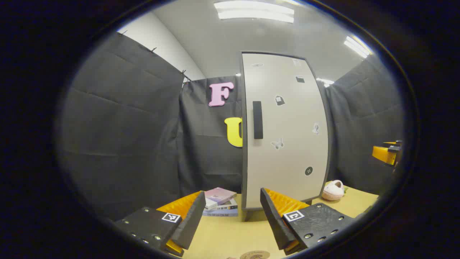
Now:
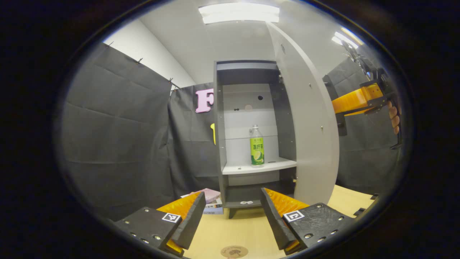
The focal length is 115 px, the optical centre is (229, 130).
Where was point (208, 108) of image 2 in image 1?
[222, 102]
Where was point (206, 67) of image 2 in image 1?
[219, 62]
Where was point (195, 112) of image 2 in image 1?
[208, 105]
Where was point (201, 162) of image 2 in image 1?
[213, 158]
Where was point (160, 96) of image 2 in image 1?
[171, 87]
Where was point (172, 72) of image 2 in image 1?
[184, 65]
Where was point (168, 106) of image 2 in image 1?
[180, 98]
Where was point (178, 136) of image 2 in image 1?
[188, 129]
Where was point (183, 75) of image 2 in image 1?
[195, 69]
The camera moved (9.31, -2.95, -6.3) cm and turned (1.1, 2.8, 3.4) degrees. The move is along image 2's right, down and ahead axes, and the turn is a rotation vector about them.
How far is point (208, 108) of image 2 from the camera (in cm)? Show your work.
Match in image 1: (222, 102)
Lens distortion: too large to triangulate
Depth by eye ≈ 131.8 cm
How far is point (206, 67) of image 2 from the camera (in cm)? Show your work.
Match in image 1: (219, 62)
Lens distortion: too large to triangulate
Depth by eye ≈ 276.4 cm
